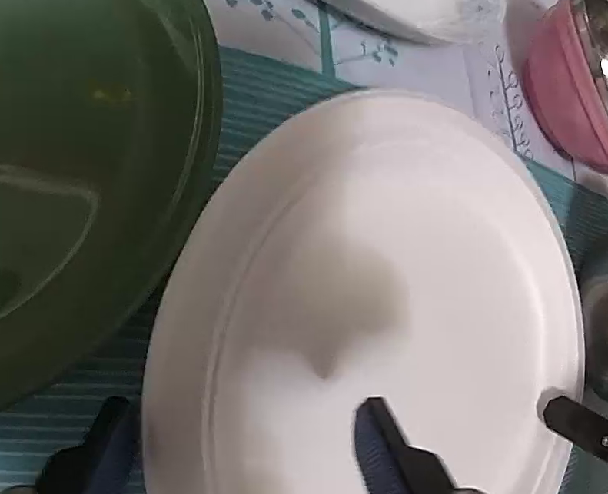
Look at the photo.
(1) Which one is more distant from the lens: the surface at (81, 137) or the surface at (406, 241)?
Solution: The surface at (406, 241)
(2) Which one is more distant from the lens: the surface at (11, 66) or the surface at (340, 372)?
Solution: The surface at (340, 372)
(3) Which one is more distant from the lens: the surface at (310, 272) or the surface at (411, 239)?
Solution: The surface at (411, 239)
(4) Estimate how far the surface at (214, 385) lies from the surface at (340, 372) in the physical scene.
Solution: 2.1 inches
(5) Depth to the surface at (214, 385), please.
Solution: 4.6 inches
